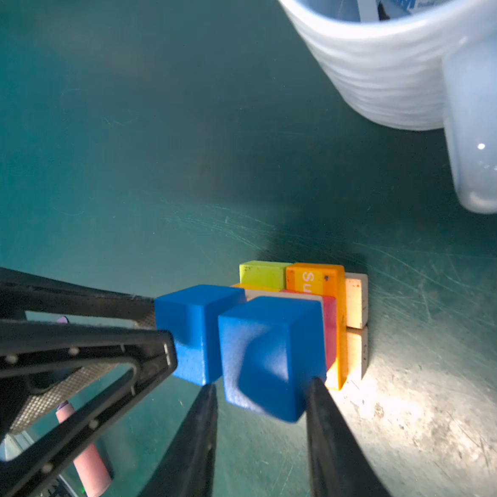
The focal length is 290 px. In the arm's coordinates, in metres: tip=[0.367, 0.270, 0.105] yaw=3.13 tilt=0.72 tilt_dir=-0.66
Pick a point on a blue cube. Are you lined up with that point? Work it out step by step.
Blue cube: pixel (272, 333)
Going straight down, the gripper lands at: (252, 395)
Error right in the image ≈ 0.008 m
Error up in the image ≈ 0.022 m
Image right, in the arm's axes = (cos(yaw), sin(yaw)) = (cos(3.13), sin(3.13)) = (-1.000, 0.012)
Image up, in the arm's axes = (-sin(yaw), cos(yaw)) = (-0.012, -1.000)
Move = error right × image right + error up × image up = 0.008 × (-1.000, 0.012) + 0.022 × (-0.012, -1.000) = (-0.008, -0.022) m
Goal = tip + move = (0.367, 0.270) + (-0.008, -0.022) = (0.359, 0.248) m
Distance to move = √((-0.008)² + (-0.022)²) = 0.023 m
Lined up (within 0.02 m)? 0.023 ≥ 0.02, so no
